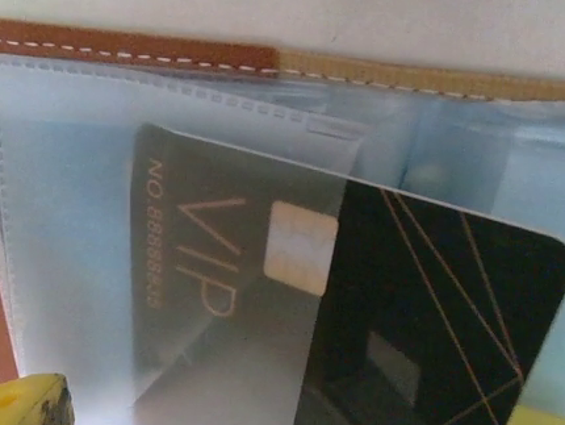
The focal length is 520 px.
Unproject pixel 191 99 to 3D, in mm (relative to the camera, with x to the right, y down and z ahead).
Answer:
(-13, -16, 72)

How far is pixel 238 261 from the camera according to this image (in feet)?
0.251

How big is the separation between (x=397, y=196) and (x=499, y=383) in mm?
25

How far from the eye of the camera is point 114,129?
77mm

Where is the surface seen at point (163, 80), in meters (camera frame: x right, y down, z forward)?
(-0.017, -0.019, 0.073)

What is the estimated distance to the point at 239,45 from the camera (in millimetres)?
72

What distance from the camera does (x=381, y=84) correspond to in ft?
0.236

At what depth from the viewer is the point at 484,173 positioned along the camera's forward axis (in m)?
0.073

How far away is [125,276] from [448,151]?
55 mm

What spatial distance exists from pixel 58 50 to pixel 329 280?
0.054 metres

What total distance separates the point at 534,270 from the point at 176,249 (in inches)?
1.93

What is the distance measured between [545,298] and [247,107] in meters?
0.042

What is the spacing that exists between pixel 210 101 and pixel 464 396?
0.166ft

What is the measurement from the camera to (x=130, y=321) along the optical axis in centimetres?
9.0

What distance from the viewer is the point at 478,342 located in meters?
0.064

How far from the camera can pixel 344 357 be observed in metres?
0.073

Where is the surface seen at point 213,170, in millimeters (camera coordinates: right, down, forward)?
(-10, -6, 74)

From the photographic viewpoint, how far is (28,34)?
0.077 metres
